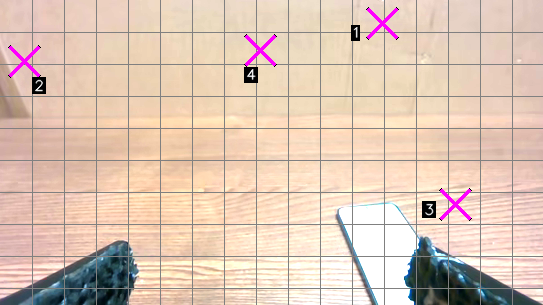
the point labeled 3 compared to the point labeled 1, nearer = point labeled 3
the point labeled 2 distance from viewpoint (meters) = 0.56
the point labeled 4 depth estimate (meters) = 0.56
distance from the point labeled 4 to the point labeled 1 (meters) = 0.23
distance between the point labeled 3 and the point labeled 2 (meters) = 0.77
